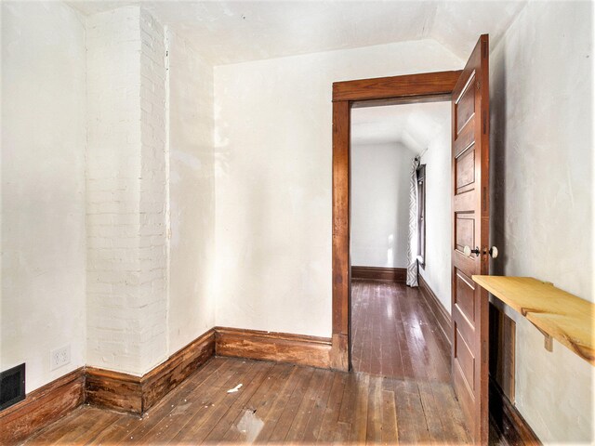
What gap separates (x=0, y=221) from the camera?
5.03ft

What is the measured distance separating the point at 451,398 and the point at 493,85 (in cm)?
199

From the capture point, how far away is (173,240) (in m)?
2.18

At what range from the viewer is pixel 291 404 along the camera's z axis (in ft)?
6.38

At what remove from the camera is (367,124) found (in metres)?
4.49

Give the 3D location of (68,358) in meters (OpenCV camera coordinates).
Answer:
(-1.38, 0.82, 1.88)

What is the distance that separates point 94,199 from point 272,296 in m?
1.46

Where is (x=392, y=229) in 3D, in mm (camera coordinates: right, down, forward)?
(1741, 127, 5684)

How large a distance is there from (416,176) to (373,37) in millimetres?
3477

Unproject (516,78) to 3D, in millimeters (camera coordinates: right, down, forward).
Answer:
(1135, -750, 1613)

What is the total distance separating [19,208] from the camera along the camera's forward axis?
5.28 feet

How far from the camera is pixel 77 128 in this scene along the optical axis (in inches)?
75.7

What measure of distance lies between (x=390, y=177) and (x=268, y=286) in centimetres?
390

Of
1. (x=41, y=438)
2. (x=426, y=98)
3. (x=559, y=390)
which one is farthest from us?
(x=426, y=98)

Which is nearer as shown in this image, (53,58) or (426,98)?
(53,58)

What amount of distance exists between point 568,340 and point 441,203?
3055 mm

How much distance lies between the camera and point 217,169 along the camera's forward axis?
2684 mm

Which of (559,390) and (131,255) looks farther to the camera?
(131,255)

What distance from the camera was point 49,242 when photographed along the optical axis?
176cm

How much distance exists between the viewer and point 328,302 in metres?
2.46

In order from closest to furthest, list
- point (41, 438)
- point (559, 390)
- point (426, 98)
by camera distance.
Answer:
point (559, 390) → point (41, 438) → point (426, 98)

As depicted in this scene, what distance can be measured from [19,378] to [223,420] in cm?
108

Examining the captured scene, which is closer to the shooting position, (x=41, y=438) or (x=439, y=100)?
(x=41, y=438)
